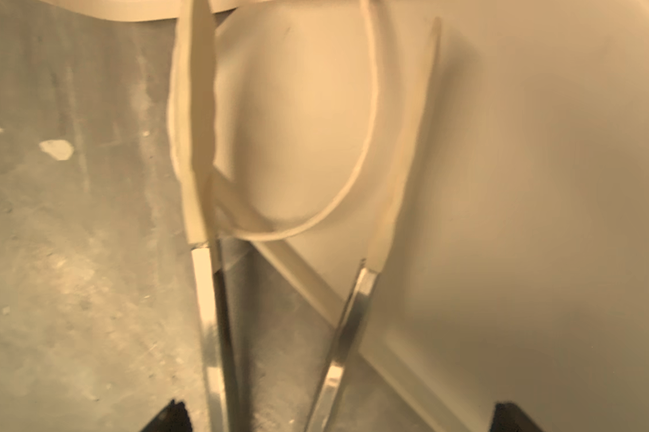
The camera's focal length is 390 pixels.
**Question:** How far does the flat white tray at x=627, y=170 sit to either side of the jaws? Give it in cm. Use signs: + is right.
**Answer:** 14.4

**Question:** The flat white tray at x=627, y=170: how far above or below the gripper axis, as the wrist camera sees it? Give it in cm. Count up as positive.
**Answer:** 1.5

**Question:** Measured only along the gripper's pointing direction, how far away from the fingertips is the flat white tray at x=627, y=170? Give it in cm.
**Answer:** 11.4

